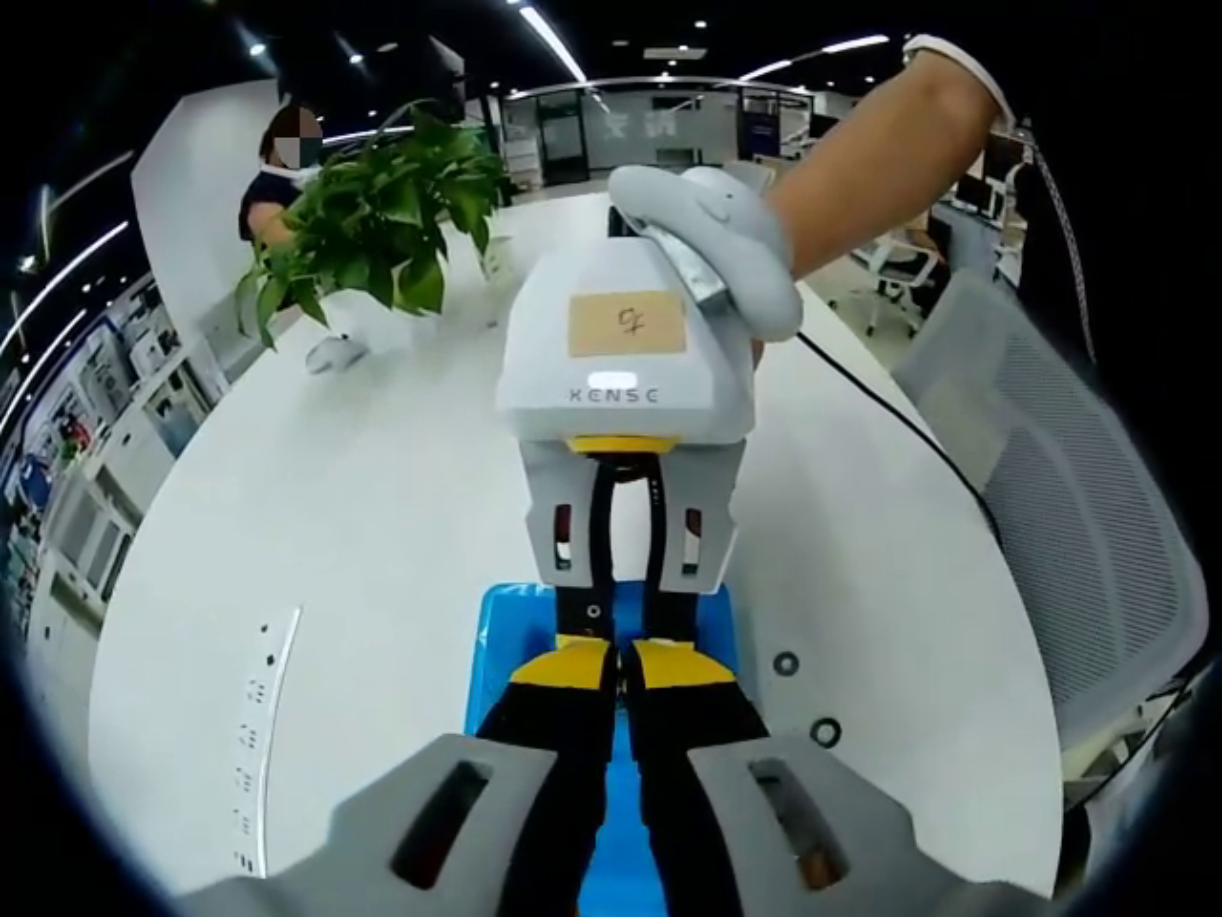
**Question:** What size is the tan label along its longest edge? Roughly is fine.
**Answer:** 25 millimetres

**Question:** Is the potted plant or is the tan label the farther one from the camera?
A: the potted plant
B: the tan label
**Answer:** A

